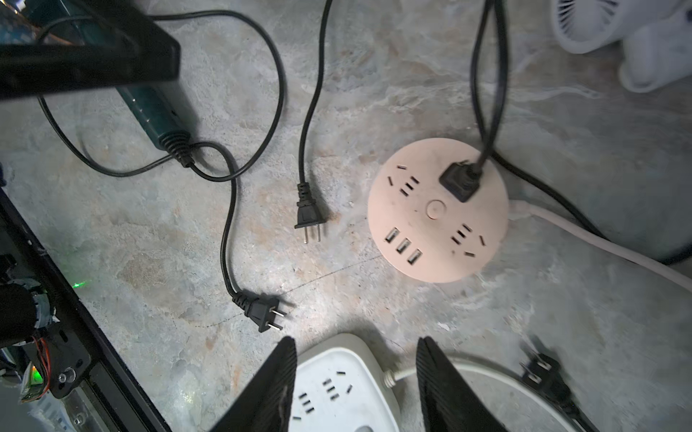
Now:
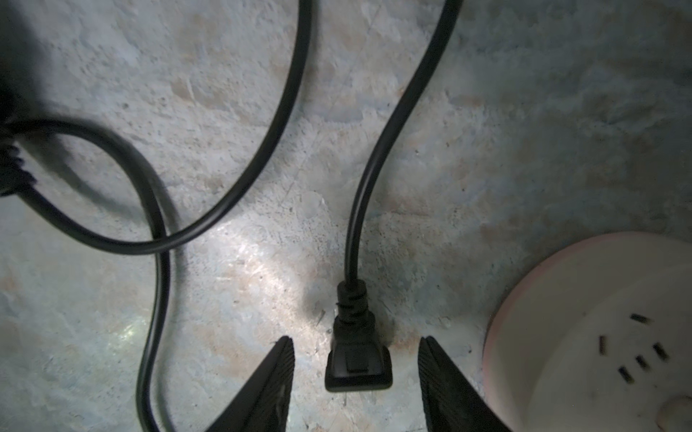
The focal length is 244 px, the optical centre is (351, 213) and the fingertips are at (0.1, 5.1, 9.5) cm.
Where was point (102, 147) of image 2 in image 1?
[216, 148]
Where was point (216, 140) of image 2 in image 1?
[254, 140]
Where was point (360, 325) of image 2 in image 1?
[306, 198]
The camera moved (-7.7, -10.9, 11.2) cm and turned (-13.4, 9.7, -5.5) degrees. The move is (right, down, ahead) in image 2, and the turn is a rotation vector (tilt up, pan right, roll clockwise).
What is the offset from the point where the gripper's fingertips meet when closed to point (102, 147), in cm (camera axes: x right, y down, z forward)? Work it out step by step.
Same point in image 1: (216, 148)
Lens distortion: small
Without the rotation = (216, 148) rotated by (13.4, -9.7, 5.5) degrees = (148, 49)
Disparity in y = 49 - 147 = -98 px
Pixels from centre = 49 - 213 = -164 px
Depth = (focal length · move down - pixels from centre · move ahead) / disparity = (244 · (-10.9) - (-164) · 11.2) / (-98) = (-2659.6 - (-1836.8)) / (-98) = -822.8 / (-98) = 8.4 cm
Right of the camera ≈ -8.6 cm
Down from the camera ≈ -2.1 cm
From the fingertips = (right, down, depth) - fingertips = (-8.6, -2.1, 8.4) - (0.1, 5.1, 9.5) = (-8.7, -7.2, -1.1) cm
Between the fingers? no
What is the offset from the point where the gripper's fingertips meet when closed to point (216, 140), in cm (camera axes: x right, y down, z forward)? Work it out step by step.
Same point in image 1: (254, 140)
Lens distortion: small, but non-square pixels can throw off triangulation
Depth by eye ≈ 9.4 cm
Right of the camera ≈ -5.2 cm
Down from the camera ≈ -2.6 cm
From the fingertips = (right, down, depth) - fingertips = (-5.2, -2.6, 9.4) - (0.1, 5.1, 9.5) = (-5.3, -7.7, -0.1) cm
Between the fingers? no
